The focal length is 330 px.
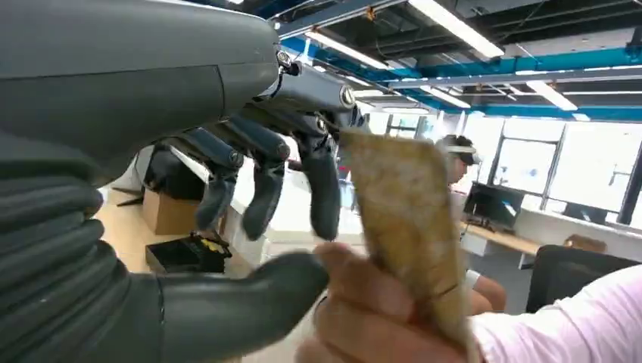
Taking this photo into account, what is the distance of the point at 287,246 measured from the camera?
369mm

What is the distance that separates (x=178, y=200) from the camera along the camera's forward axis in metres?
0.902

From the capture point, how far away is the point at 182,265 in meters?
0.666
